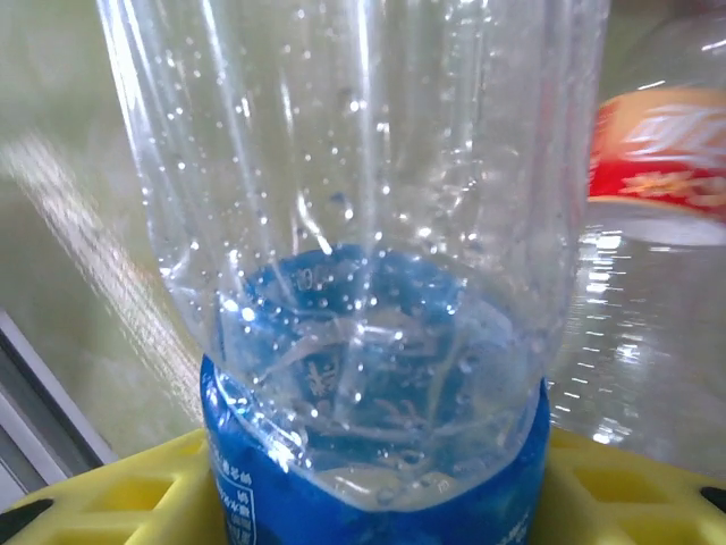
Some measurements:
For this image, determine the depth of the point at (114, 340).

0.193 m

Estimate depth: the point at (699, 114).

0.155 m

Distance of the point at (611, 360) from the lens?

0.224 m

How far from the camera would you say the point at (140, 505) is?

0.072 m

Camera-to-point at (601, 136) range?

0.177 m

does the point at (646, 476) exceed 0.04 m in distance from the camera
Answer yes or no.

Yes

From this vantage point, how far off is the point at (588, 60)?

0.206 m

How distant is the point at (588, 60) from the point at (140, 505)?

0.239 m

